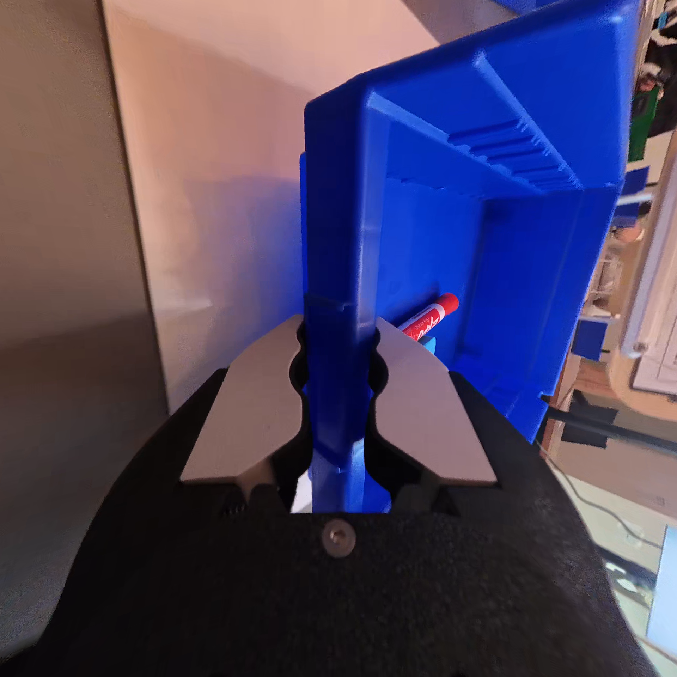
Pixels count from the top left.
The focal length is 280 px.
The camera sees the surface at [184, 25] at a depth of 4 inches.
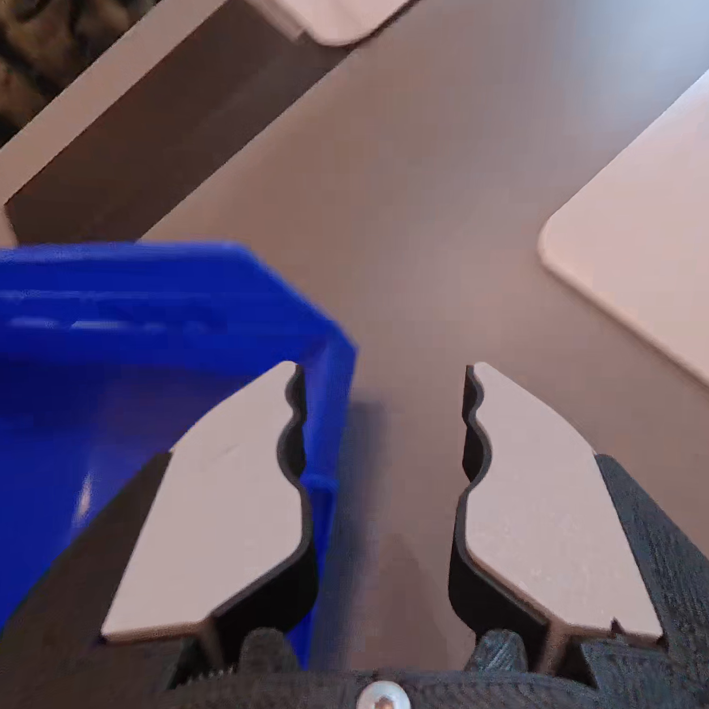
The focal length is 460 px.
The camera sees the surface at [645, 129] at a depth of 9 inches.
